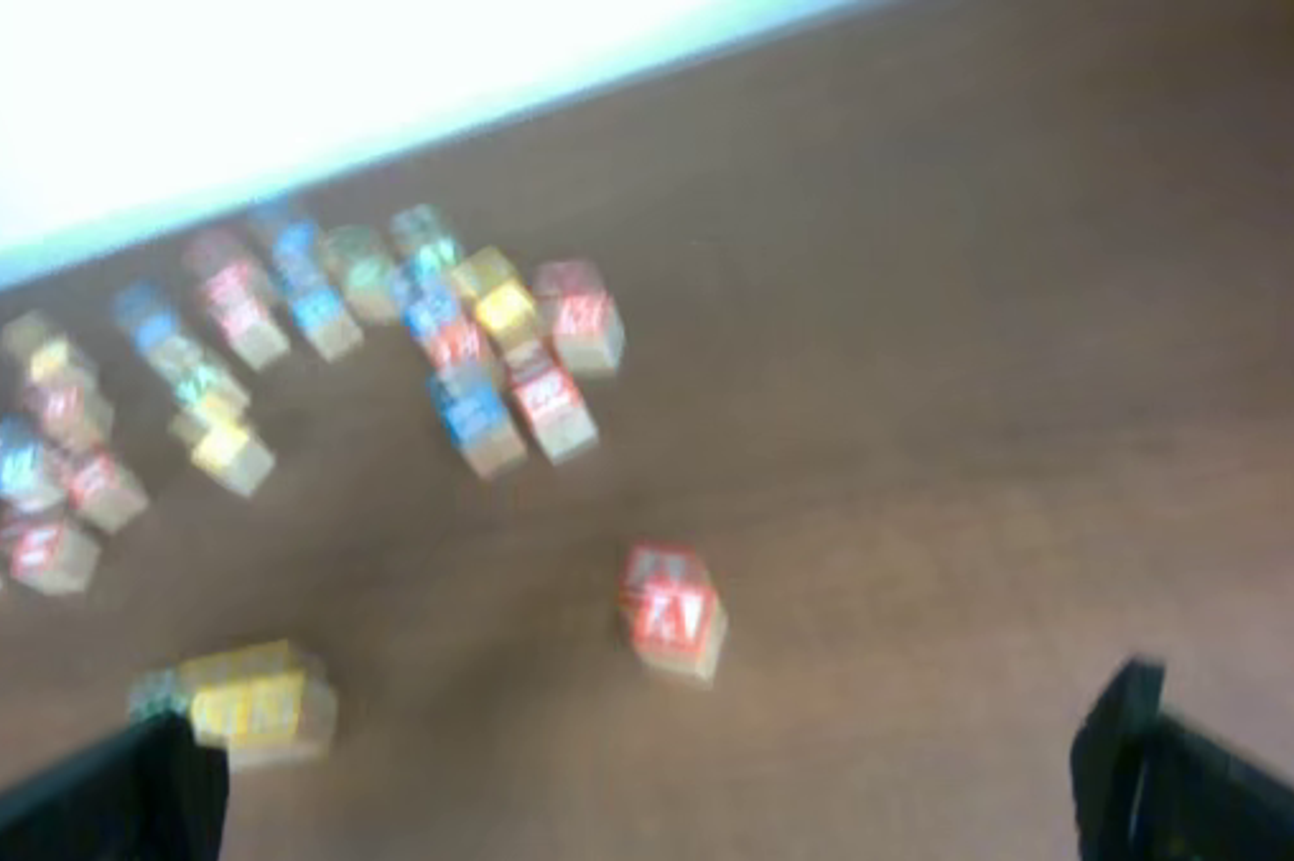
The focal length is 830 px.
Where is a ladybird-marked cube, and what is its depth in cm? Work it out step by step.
Position in the image: (673, 610)
Opposite edges: (621, 598), (728, 625)
Apparent size = sqrt((728 - 621)**2 + (625 - 598)**2) = 110 px
Physical size ~ 4.7 cm
Distance = focal length * physical size / apparent size = 830 * 4.7 / 110 = 35.5 cm
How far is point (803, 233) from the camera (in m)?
0.492
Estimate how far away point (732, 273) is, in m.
0.489
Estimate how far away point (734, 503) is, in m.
0.398
